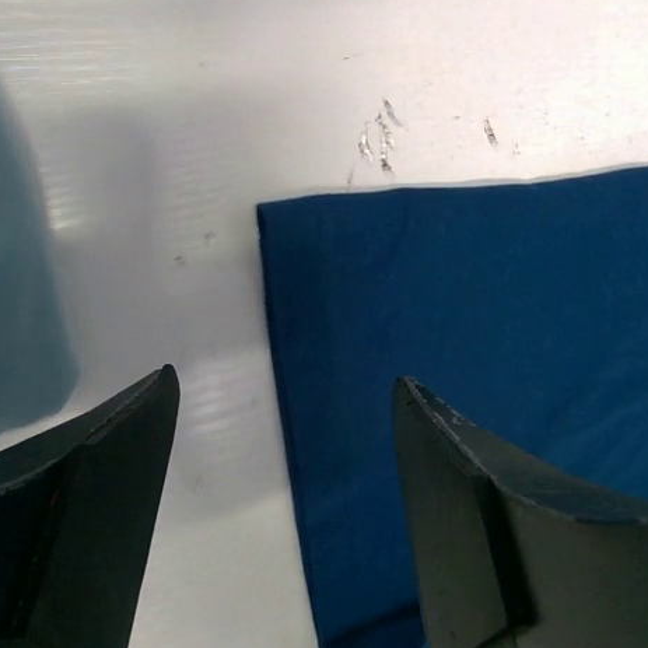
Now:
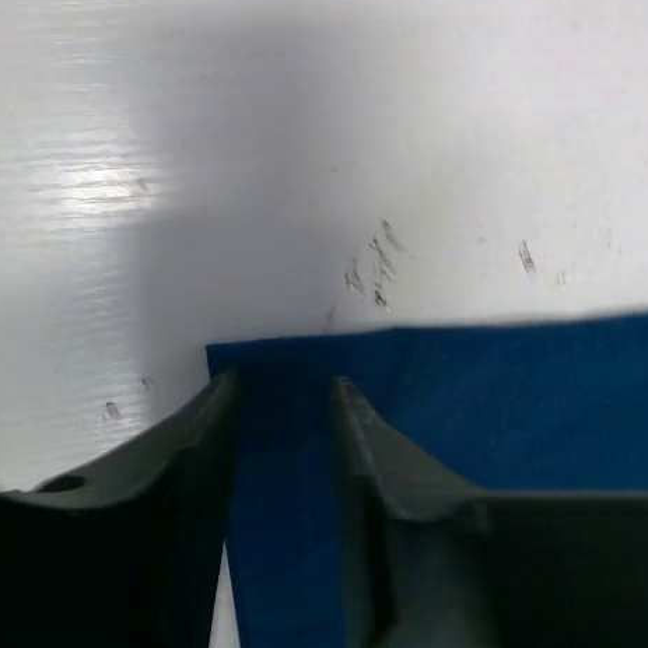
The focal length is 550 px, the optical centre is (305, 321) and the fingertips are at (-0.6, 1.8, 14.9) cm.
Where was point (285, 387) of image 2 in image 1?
[319, 240]
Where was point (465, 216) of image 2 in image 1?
[443, 98]
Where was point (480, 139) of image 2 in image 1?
[450, 37]
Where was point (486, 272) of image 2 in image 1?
[461, 143]
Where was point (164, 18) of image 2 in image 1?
out of view
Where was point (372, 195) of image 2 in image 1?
[375, 79]
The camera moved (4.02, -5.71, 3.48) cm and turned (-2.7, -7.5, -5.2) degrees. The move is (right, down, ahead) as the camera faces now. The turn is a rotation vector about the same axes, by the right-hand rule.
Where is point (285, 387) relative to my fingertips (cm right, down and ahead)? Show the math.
Match in image 1: (319, 240)
Lens distortion: small
Without the rotation = (319, 240) rotated by (2.7, 7.5, 5.2) degrees = (401, 217)
Shift in y = 217 - 387 = -170 px
Pixels from centre = 217 - 321 = -104 px
Depth = (focal length × move down - pixels from centre × move ahead) / shift = (550 × (-5.71) - (-104) × 3.48) / (-170) = (-3140.5 - (-361.92)) / (-170) = -2778.58 / (-170) = 16.3 cm
Right of the camera = (x - centre x) × depth / focal length = (285 - 305) × 16.3 / 550 = -0.6 cm
Down from the camera = (y - centre y) × depth / focal length = (387 - 321) × 16.3 / 550 = 2.0 cm
From the fingertips = (right, down, depth) - fingertips = (-0.6, 2.0, 16.3) - (-0.6, 1.8, 14.9) = (0.0, 0.2, 1.4) cm
Would the fingertips close on that exact spot? maybe
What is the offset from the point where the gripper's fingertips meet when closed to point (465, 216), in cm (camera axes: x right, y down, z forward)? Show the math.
Match in image 1: (443, 98)
Lens distortion: small
Without the rotation = (443, 98) rotated by (2.7, 7.5, 5.2) degrees = (549, 74)
Shift in y = 74 - 216 = -142 px
Pixels from centre = 74 - 321 = -247 px
Depth = (focal length × move down - pixels from centre × move ahead) / shift = (550 × (-5.71) - (-247) × 3.48) / (-142) = (-3140.5 - (-859.56)) / (-142) = -2280.94 / (-142) = 16.1 cm
Right of the camera = (x - centre x) × depth / focal length = (465 - 305) × 16.1 / 550 = 4.7 cm
Down from the camera = (y - centre y) × depth / focal length = (216 - 321) × 16.1 / 550 = -3.1 cm
From the fingertips = (right, down, depth) - fingertips = (4.7, -3.1, 16.1) - (-0.6, 1.8, 14.9) = (5.3, -4.9, 1.2) cm
Would the fingertips close on that exact spot? no
